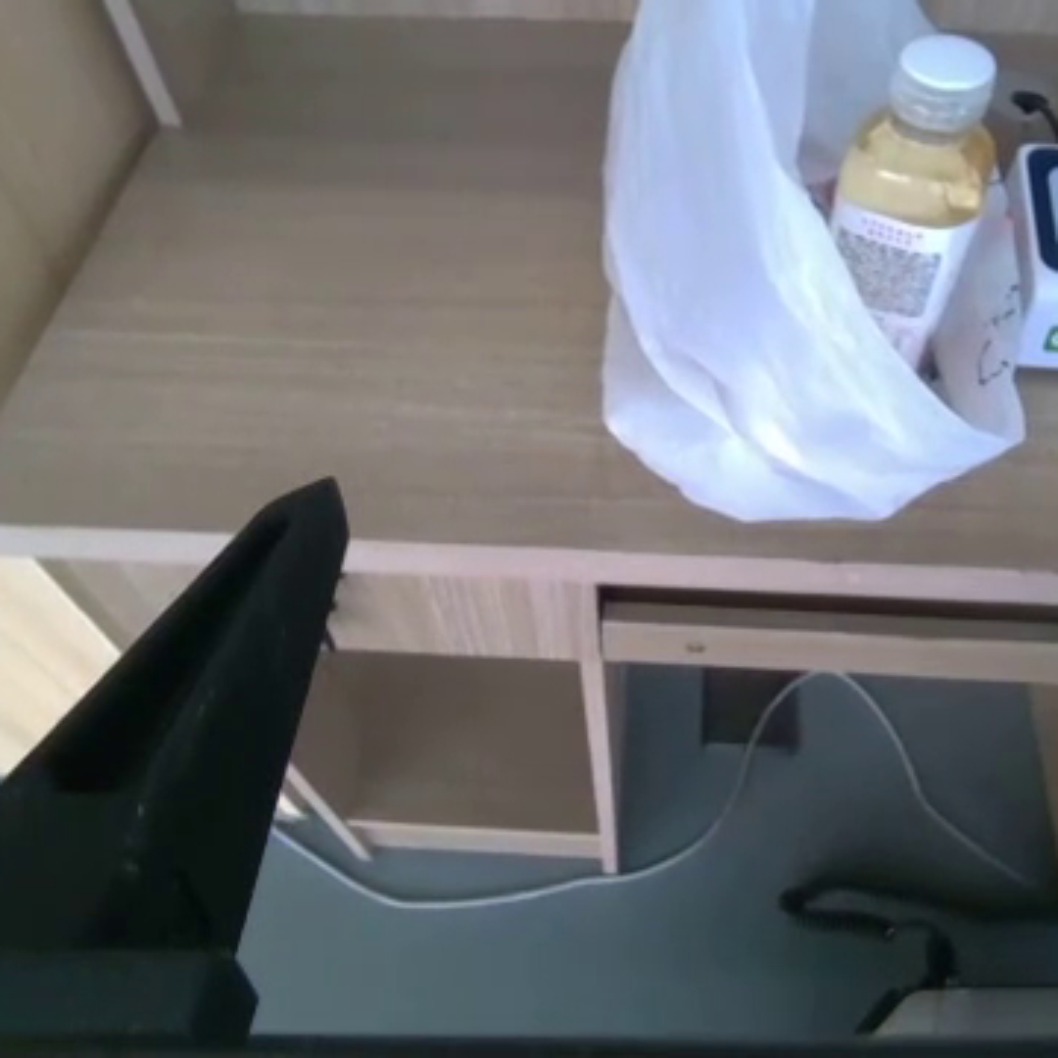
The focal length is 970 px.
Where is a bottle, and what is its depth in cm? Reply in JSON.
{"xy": [924, 157], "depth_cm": 37.9}
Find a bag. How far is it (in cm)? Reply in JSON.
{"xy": [768, 401], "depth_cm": 39.5}
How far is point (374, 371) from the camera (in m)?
0.507
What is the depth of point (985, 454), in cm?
38.3
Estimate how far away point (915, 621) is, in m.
0.536
